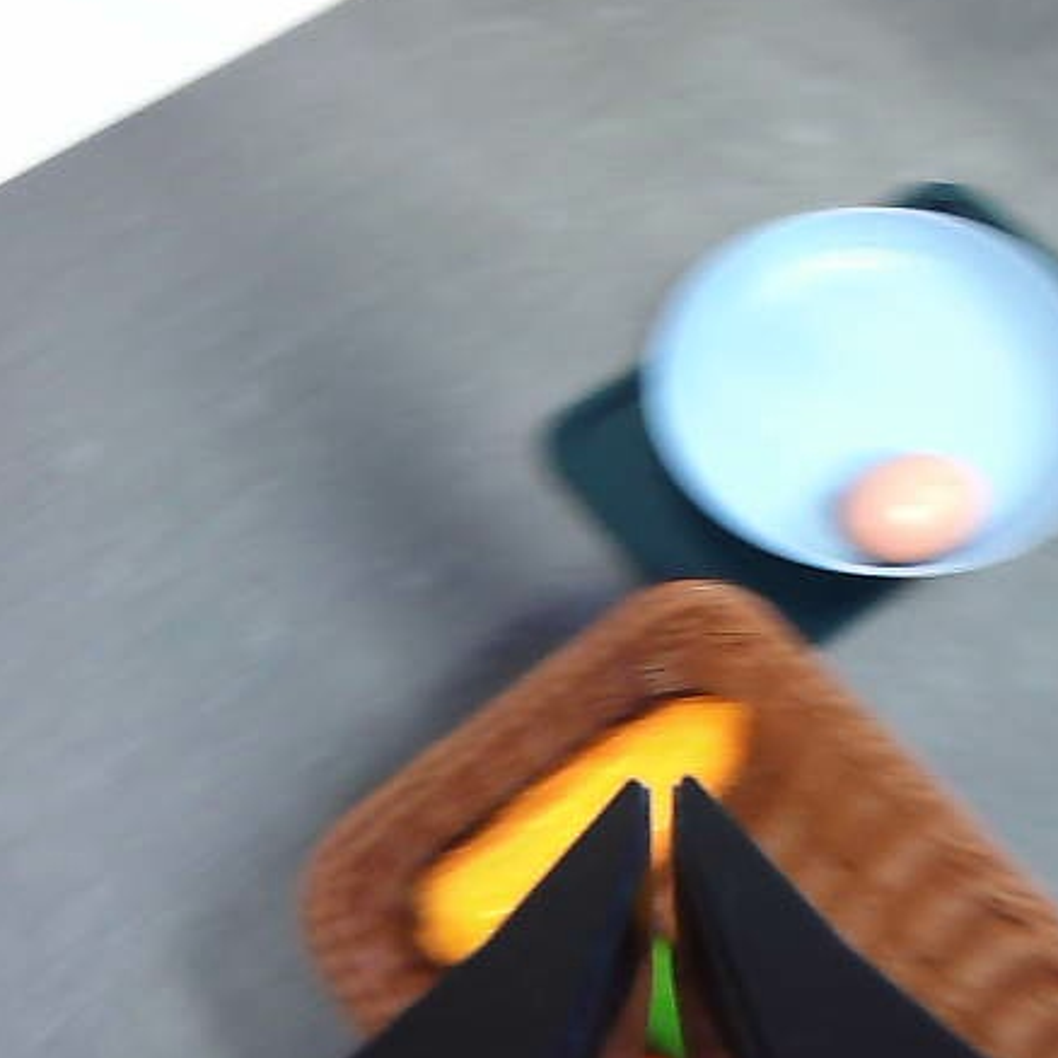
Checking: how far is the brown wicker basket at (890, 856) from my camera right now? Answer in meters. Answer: Around 0.399 m
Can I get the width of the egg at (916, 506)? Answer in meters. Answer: Around 0.046 m
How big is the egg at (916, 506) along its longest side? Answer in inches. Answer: Around 2.6 in
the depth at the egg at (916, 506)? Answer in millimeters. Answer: Around 462 mm
